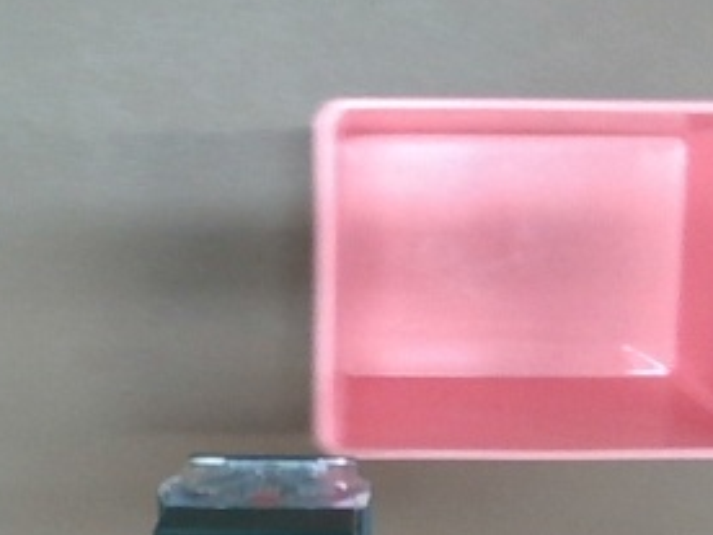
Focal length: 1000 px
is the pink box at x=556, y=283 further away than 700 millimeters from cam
no
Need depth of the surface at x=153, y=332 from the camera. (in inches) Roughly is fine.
Estimated at 15 inches.
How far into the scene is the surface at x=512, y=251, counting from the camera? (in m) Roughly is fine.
I'd estimate 0.37 meters.
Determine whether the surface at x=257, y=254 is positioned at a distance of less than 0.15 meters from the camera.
no
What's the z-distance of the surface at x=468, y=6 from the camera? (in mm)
That's 361 millimeters.
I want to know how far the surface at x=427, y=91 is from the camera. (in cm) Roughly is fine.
It's roughly 36 centimeters from the lens.
